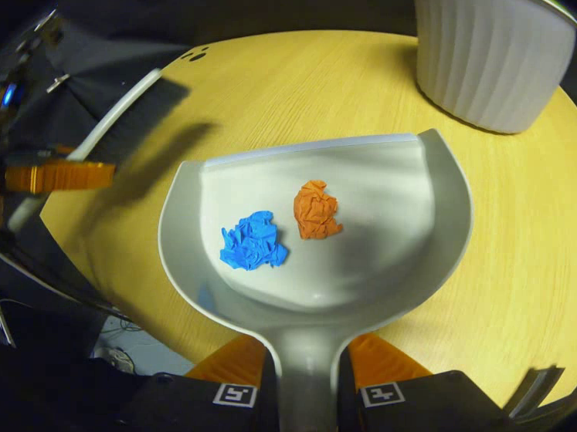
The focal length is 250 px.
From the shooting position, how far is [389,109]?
226 mm

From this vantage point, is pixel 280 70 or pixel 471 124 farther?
pixel 280 70

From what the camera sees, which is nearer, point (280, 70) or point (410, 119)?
point (410, 119)

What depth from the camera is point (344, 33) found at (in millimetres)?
363

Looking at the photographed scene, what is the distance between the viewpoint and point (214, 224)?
7.12 inches

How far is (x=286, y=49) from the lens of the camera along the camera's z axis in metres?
0.36

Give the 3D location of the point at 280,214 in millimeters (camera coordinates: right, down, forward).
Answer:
(-5, -1, 171)

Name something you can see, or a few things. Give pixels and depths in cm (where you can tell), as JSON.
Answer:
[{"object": "yellow tabletop", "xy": [528, 241]}, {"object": "broom", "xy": [106, 123]}, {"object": "blue paper wad", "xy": [253, 241], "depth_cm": 16.5}, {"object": "garbage bin", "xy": [487, 48]}, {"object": "orange paper wad", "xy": [316, 210], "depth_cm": 16.2}]

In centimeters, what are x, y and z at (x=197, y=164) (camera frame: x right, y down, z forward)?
(-7.7, -4.8, 19.4)

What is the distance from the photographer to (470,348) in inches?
4.44

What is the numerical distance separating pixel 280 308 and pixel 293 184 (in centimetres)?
9.7

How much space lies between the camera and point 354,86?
257 mm

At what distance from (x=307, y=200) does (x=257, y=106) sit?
186 mm

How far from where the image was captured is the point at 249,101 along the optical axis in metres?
0.29

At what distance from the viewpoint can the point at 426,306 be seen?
0.14 meters

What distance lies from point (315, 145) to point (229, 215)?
0.281 ft

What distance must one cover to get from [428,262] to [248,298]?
11.1 cm

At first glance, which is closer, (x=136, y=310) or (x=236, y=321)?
(x=236, y=321)
